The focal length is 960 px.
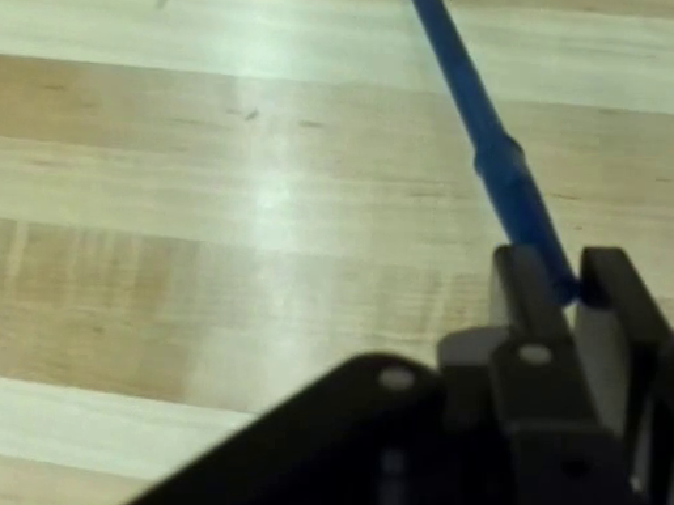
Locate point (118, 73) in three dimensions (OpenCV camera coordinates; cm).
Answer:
(-6.7, -5.5, 29.8)

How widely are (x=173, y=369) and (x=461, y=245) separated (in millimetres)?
100

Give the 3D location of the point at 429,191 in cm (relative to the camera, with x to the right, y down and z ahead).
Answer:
(2.8, -1.8, 28.2)

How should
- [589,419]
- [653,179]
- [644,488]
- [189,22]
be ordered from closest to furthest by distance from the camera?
[589,419] → [644,488] → [653,179] → [189,22]

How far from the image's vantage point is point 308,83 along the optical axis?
28.5 centimetres

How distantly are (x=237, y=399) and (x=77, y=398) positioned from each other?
0.176 feet

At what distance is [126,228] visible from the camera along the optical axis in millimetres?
305

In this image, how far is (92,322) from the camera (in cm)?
31.2

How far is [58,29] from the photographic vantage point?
0.30 meters

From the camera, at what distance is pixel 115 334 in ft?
1.02

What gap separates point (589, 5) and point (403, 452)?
188mm

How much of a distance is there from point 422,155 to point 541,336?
0.512ft

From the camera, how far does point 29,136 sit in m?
0.31

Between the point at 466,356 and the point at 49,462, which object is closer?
the point at 466,356

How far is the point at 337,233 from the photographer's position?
0.29 metres

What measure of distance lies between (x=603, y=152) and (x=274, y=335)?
0.11m

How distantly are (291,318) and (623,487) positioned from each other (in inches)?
8.23

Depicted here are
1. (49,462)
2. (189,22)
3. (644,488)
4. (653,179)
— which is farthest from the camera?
(49,462)

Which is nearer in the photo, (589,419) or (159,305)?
(589,419)

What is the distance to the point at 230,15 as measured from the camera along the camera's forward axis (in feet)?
0.94

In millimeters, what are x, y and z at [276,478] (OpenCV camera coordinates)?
(-6, 23, 101)

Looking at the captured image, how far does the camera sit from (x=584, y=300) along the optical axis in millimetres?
163

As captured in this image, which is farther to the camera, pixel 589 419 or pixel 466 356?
pixel 466 356
